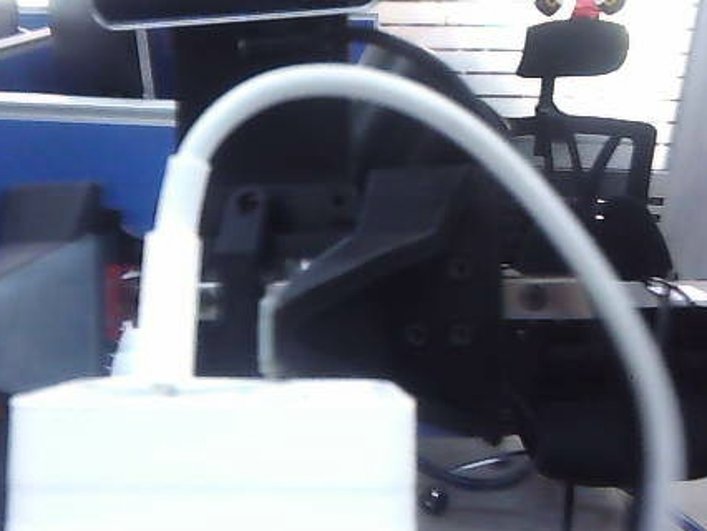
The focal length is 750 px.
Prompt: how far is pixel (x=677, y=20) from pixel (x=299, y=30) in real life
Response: 6.4ft

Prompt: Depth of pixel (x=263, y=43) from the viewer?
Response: 0.6ft

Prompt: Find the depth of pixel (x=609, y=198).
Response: 6.4ft

